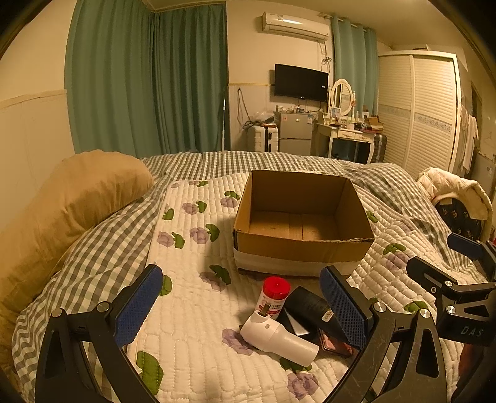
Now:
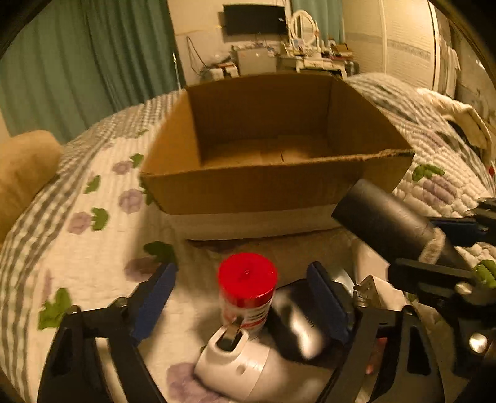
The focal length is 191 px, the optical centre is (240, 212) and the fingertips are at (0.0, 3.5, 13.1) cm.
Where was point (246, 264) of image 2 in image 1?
[276, 281]
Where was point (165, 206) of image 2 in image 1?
[239, 247]
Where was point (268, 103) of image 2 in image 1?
[300, 192]
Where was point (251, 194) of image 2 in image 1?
[283, 250]
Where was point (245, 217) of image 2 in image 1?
[277, 261]
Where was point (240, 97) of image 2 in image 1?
[284, 186]
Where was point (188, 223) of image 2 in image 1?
[244, 258]
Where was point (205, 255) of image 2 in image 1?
[246, 279]
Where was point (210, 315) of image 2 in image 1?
[247, 310]
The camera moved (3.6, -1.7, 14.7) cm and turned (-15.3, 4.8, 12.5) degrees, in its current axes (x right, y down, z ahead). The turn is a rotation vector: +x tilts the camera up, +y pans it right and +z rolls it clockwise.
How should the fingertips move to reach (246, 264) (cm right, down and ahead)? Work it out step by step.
Same point in image 1: (276, 281)
Lens distortion: too large to triangulate
Depth by eye ≈ 11.4 cm
Right of the camera = (x - centre x) × depth / focal length = (246 - 240) × 11.4 / 191 = 0.4 cm
Down from the camera = (y - centre y) × depth / focal length = (264 - 212) × 11.4 / 191 = 3.1 cm
From the fingertips = (right, down, depth) - fingertips = (0.4, 3.1, 11.4) - (0.0, 3.5, 13.1) = (0.4, -0.4, -1.7) cm
Would closing now pinch that exact spot? yes
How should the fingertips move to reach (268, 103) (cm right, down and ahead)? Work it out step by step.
Same point in image 1: (300, 192)
Lens distortion: too large to triangulate
Depth by eye ≈ 24.5 cm
Right of the camera ≈ 4.1 cm
Down from the camera ≈ -15.9 cm
From the fingertips = (right, down, depth) - fingertips = (4.1, -15.9, 24.5) - (0.0, 3.5, 13.1) = (4.1, -19.4, 11.4) cm
Would closing now pinch that exact spot? no
